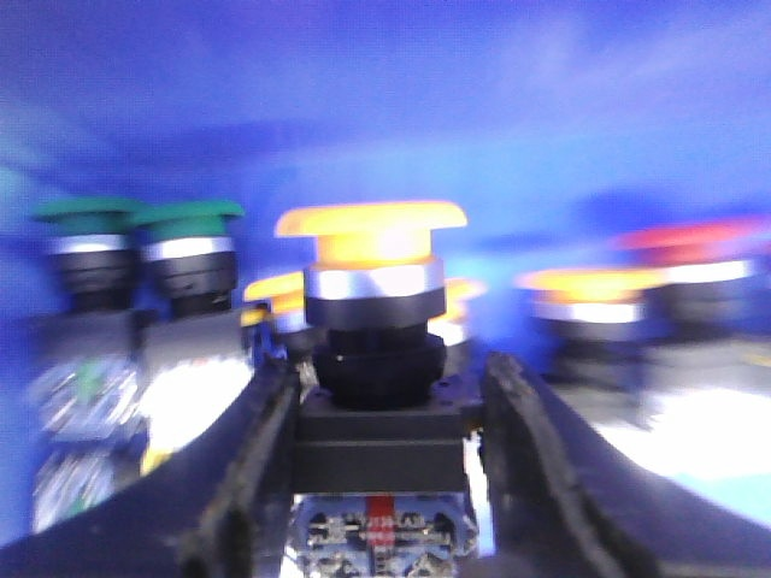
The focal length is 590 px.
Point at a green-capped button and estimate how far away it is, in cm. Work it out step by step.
Position in the image: (194, 217)
Edge pixels: (186, 203), (189, 236)
Size in the image = sqrt((189 - 186)^2 + (236 - 203)^2) = 33 px
Actual size ≈ 1.2 cm
Distance from the camera = focal length * actual size / size in the image = 590 * 1.2 / 33 = 21.5 cm
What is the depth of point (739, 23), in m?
0.150
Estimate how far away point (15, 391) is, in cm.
19.7
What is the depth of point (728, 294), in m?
0.209
